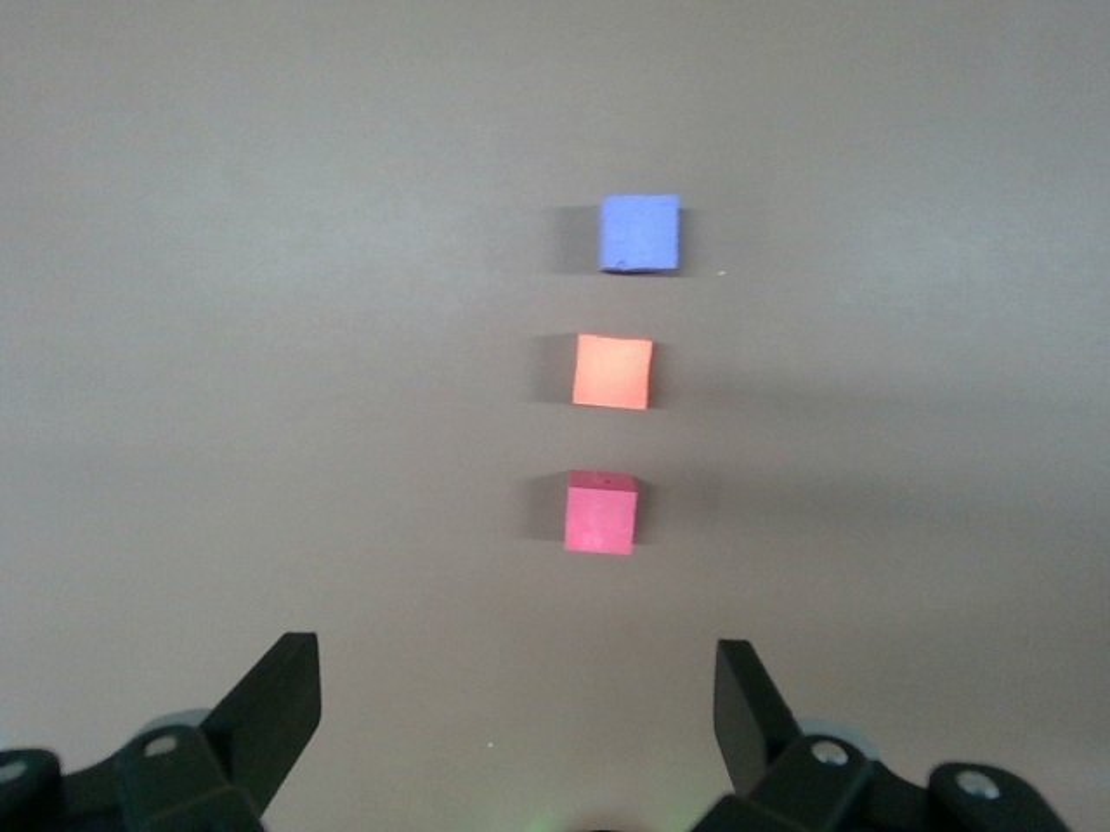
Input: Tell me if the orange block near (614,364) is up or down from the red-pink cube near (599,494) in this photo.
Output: Up.
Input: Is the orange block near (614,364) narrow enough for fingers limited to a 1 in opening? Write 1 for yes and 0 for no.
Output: 0
